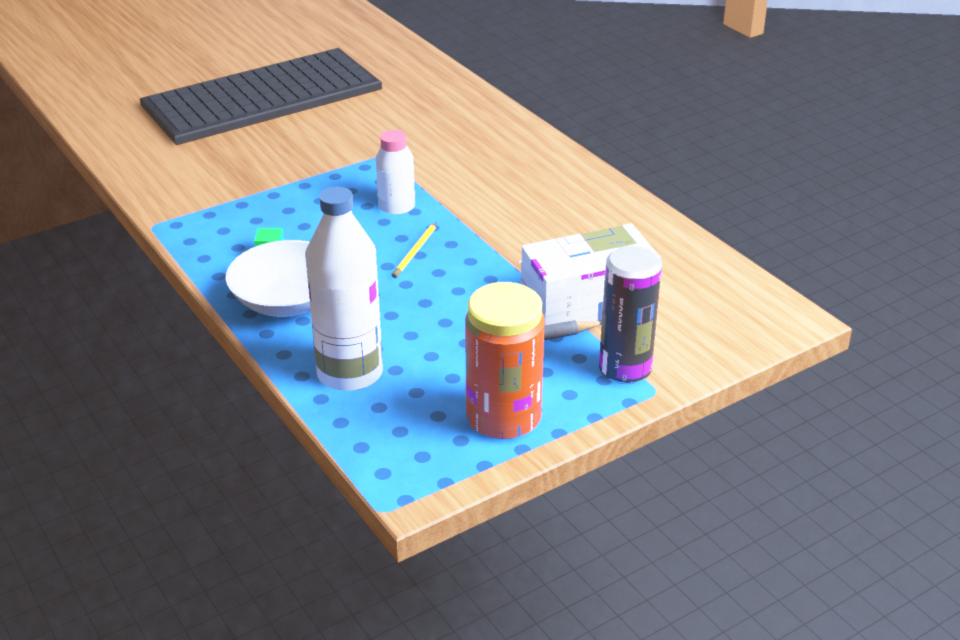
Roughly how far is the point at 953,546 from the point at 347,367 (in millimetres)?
1148

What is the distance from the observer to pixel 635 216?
1547mm

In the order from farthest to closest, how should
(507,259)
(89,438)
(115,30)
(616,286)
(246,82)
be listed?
(89,438) > (115,30) > (246,82) > (507,259) > (616,286)

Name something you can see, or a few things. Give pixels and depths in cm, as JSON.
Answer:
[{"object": "jar", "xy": [504, 360], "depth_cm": 116.8}, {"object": "keyboard", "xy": [258, 95], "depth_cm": 176.4}]

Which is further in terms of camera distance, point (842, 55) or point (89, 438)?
point (842, 55)

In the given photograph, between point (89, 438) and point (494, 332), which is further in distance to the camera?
point (89, 438)

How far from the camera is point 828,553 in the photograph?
1.978 m

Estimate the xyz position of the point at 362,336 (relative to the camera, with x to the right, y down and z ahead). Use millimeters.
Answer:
(-113, 16, 1257)

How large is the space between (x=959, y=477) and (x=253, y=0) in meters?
1.359

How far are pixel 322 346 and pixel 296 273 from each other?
19.5 centimetres

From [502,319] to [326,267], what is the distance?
176 millimetres

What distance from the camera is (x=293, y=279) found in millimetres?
1437

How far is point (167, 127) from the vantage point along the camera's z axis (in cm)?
170.0

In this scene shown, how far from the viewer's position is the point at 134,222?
5.054 feet

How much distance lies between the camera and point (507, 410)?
120.3 cm

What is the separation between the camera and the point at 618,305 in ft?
4.066

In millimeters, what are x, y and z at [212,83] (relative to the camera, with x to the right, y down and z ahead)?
(-366, -324, 1794)

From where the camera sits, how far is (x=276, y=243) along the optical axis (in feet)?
4.714
